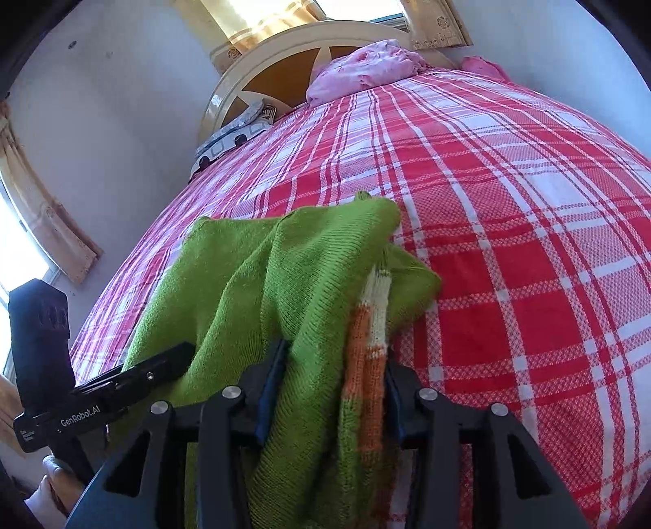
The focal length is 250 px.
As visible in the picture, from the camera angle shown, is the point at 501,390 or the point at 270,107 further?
the point at 270,107

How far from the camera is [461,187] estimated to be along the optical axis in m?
0.163

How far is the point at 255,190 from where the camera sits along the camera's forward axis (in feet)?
1.252

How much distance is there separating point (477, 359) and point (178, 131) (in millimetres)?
2122

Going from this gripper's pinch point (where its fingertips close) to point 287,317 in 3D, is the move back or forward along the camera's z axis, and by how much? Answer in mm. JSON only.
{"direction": "back", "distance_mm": 21}

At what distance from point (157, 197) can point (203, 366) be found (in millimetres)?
2184

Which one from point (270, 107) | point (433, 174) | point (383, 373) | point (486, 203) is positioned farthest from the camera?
point (270, 107)

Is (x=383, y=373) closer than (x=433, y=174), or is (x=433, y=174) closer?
(x=383, y=373)

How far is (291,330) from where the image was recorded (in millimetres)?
105

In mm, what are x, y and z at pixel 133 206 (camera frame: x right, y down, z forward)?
(-1476, -570, 1435)

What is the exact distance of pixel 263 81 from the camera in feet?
3.674

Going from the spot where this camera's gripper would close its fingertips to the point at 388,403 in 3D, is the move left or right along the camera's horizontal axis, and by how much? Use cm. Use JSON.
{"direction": "right", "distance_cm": 2.1}

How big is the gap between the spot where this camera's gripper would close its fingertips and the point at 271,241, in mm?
69

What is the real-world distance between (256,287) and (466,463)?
12.9 centimetres

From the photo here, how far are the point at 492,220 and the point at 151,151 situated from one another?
2324 mm

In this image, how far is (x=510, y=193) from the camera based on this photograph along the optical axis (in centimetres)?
13.7

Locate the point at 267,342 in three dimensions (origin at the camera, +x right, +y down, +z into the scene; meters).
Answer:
(-0.028, 0.029, 0.113)

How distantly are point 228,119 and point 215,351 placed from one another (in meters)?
1.748

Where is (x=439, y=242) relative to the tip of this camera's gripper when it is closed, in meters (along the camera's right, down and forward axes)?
(0.068, -0.060, 0.012)

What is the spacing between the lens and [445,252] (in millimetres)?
135

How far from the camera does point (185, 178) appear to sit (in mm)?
1701

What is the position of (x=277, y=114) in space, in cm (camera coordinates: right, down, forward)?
(-30.5, -103.2, 127.8)

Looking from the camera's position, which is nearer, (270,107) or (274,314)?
(274,314)

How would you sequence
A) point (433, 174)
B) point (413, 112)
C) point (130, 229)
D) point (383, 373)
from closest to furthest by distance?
point (383, 373) → point (433, 174) → point (413, 112) → point (130, 229)

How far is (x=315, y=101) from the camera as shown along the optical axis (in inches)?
36.29

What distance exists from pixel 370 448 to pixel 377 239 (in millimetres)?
87

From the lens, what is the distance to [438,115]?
0.943 ft
